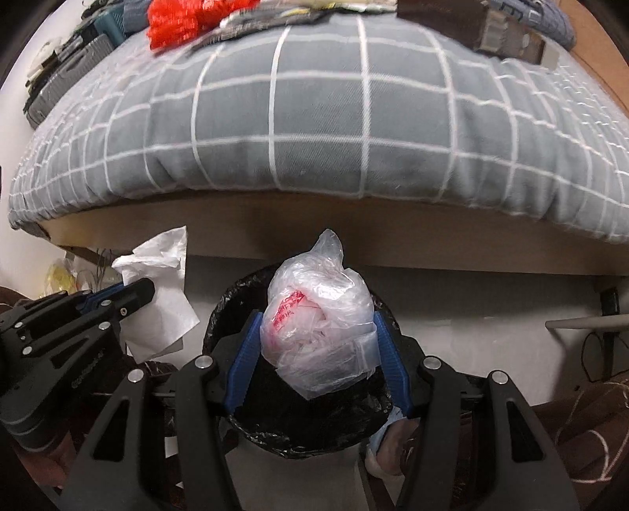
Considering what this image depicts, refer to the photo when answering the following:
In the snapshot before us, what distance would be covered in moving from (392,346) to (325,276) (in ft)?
0.160

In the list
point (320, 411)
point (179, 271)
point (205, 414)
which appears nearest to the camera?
point (205, 414)

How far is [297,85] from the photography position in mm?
103

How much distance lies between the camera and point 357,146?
0.112 m

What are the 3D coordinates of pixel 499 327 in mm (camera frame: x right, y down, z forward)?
(484, 192, 503)

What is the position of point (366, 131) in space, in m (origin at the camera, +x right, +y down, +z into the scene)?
(0.023, -0.062, 0.108)

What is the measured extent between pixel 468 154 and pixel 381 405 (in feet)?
0.963

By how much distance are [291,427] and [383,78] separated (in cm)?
39.9

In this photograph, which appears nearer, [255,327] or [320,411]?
[255,327]

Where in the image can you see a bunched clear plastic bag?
(318, 326)

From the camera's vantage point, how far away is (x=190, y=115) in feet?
0.366

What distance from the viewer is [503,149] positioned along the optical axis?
10.2 cm

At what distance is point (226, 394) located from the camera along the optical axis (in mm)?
62

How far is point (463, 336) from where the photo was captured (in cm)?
50.8

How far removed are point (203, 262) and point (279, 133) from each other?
1.955ft

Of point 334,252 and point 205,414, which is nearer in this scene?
point 205,414

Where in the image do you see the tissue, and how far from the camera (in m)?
(161, 274), 0.147 m

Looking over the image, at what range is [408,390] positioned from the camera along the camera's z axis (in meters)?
0.063

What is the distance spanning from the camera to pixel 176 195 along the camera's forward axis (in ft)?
0.637
